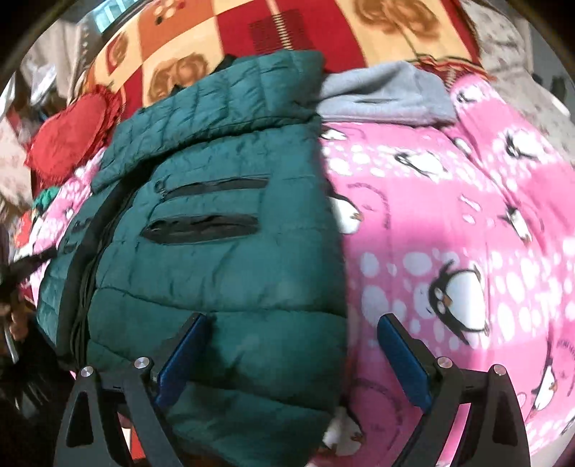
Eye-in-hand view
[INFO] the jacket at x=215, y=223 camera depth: 14 cm
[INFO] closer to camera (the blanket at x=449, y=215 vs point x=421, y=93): The blanket at x=449, y=215
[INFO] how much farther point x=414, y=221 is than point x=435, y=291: 3 cm
